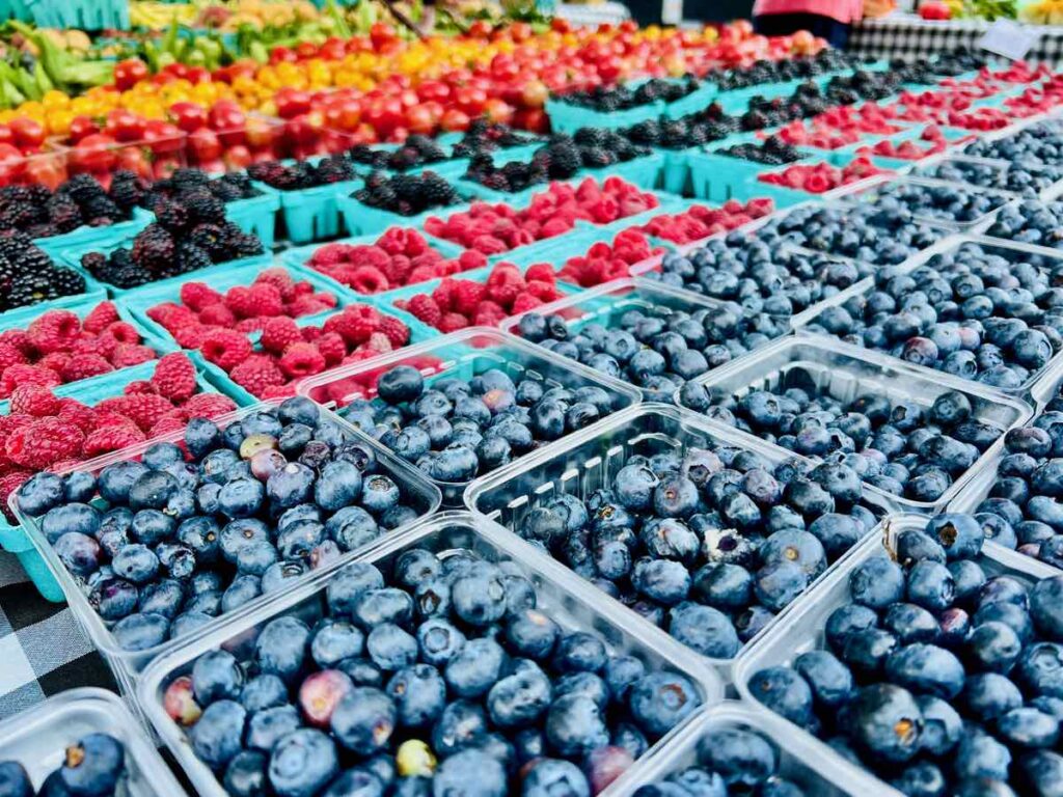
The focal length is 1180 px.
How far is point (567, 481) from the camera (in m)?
0.43
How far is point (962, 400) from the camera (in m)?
0.45
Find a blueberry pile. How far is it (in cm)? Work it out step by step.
Pixel: (215, 520)
Endpoints: (58, 558), (387, 475)
Span in pixels = √((387 - 58)² + (558 - 475)²) = 339 px
Real span ≈ 10.9 cm
Depth = focal length · real span / span in pixels = 1180 · 10.9 / 339 = 37.9 cm
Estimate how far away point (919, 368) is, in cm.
46.9
